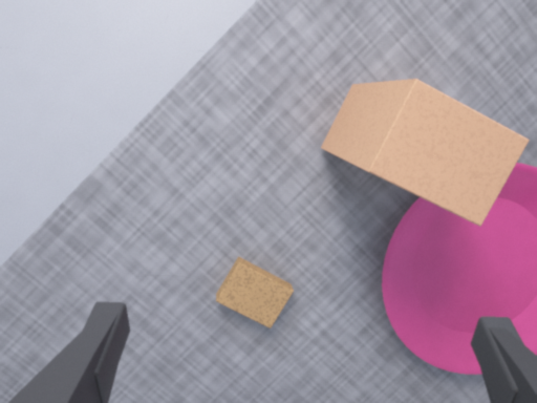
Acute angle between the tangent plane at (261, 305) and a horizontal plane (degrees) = 0
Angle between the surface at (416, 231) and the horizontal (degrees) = 28
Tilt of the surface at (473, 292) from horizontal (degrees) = 0
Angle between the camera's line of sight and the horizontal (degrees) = 77
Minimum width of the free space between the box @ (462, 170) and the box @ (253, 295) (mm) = 126
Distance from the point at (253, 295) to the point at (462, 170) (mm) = 223
